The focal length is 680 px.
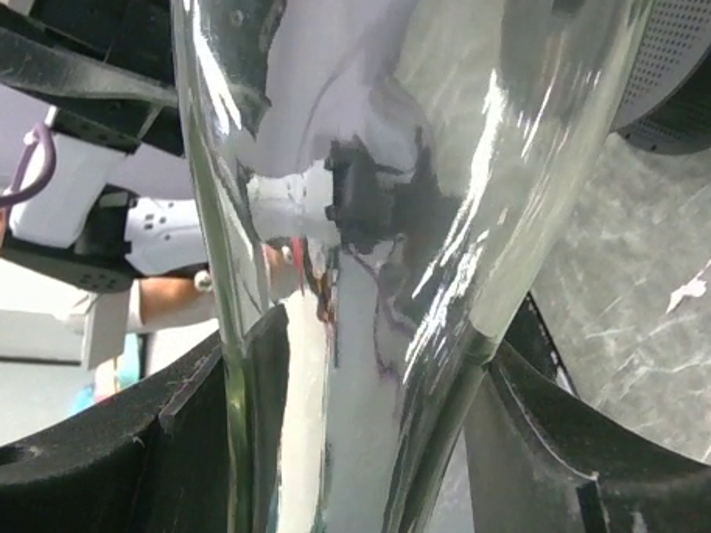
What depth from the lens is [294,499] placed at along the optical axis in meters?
0.11

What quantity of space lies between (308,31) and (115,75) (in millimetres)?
217

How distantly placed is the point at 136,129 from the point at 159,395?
0.777 feet

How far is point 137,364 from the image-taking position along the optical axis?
3.50m

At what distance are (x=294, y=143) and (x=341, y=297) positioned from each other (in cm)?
2.2

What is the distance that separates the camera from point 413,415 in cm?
10.2

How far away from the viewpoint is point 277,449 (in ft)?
0.35

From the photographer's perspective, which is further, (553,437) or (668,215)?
(668,215)

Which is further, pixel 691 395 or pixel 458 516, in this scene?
pixel 458 516

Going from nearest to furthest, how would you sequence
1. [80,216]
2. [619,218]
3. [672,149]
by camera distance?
[672,149], [619,218], [80,216]

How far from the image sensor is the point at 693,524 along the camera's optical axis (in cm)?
4.0

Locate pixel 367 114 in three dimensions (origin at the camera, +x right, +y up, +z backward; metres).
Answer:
(0.002, 0.020, -0.086)

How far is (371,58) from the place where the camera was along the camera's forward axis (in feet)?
0.28

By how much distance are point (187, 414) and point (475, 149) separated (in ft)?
0.17

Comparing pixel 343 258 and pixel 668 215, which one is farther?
pixel 668 215

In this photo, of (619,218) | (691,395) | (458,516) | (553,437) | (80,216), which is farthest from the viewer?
(458,516)

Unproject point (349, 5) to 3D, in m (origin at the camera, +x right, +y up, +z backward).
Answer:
(-0.001, 0.033, -0.084)

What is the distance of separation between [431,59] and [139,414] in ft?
0.19

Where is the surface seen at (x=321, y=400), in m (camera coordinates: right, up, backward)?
(-0.005, -0.020, -0.101)

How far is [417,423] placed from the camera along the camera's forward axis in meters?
0.10

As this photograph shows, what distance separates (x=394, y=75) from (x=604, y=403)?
433 mm

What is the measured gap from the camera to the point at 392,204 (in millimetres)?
89

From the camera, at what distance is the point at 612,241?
0.48m
